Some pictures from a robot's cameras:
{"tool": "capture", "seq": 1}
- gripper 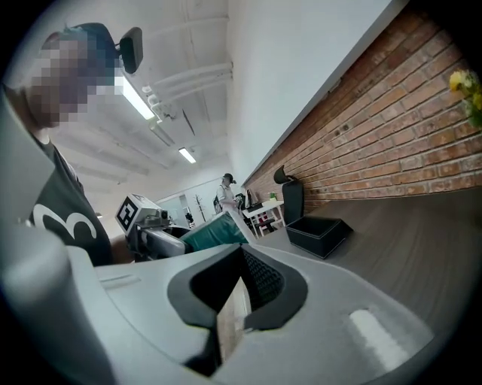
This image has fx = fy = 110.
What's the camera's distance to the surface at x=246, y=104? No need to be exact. Depth: 4 feet.
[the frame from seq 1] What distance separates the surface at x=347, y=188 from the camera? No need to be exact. About 2 feet.
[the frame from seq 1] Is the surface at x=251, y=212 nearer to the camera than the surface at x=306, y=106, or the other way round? It looks like the surface at x=306, y=106 is nearer.
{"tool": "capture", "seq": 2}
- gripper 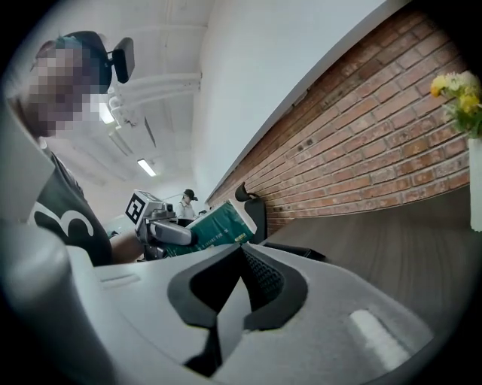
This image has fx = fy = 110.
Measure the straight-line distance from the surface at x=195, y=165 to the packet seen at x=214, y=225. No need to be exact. About 11 feet, straight-line.
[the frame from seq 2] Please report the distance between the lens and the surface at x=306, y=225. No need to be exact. Its depth is about 2 feet.
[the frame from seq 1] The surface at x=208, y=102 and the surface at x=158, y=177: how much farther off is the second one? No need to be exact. Looks like 7 feet.
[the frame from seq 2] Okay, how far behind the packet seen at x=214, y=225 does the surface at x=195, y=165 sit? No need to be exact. Around 10 feet, I think.
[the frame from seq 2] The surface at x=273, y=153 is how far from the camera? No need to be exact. The depth is 3 feet.
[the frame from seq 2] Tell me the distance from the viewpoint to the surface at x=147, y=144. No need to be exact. It's 7 feet away.
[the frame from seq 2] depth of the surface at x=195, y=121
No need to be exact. Somewhere near 7 feet.
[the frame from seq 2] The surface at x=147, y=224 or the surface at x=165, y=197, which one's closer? The surface at x=147, y=224, I think.
